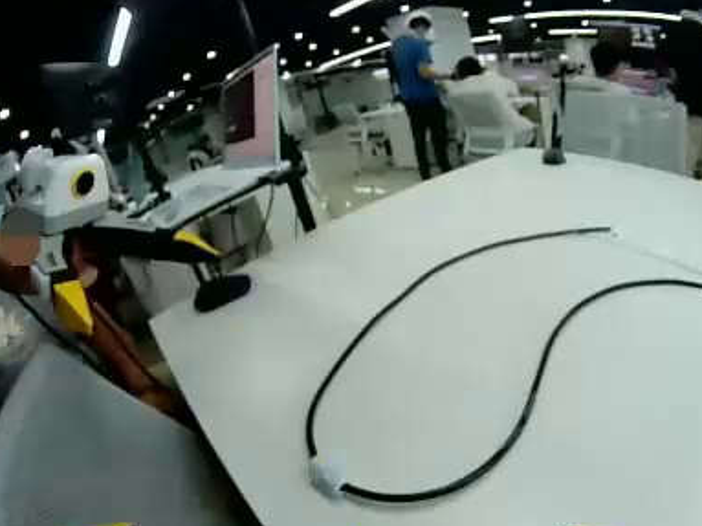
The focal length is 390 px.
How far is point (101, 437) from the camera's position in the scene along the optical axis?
24.9 cm

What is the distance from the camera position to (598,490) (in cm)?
18.7

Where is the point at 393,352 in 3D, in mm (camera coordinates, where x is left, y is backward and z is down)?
(-43, -378, 89)

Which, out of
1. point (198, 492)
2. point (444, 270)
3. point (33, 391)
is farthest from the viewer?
point (444, 270)

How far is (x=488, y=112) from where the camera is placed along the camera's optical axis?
2.42 meters

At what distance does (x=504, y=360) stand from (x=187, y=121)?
5771 millimetres

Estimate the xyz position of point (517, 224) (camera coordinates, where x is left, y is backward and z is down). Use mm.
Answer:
(-274, -602, -73)

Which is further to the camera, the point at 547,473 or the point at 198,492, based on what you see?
the point at 198,492

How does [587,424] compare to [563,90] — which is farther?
[563,90]

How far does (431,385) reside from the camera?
0.32 meters

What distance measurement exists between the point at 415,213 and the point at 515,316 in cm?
39.2

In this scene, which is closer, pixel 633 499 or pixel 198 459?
pixel 633 499

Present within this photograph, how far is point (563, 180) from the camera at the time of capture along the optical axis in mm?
787

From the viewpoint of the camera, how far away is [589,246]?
48.9 cm

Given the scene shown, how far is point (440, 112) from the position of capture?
10.656 feet

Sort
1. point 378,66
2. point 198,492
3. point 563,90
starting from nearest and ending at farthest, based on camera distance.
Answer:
point 198,492
point 563,90
point 378,66

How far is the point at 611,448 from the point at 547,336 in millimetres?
143

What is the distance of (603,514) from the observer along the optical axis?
0.17 m

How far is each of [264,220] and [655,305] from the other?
6.332 ft

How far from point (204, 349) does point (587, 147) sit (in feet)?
4.18

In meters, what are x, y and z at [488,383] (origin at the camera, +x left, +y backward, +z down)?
(-0.120, -0.308, 0.100)

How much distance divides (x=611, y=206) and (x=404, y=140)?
3.68 m

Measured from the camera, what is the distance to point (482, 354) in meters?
0.34
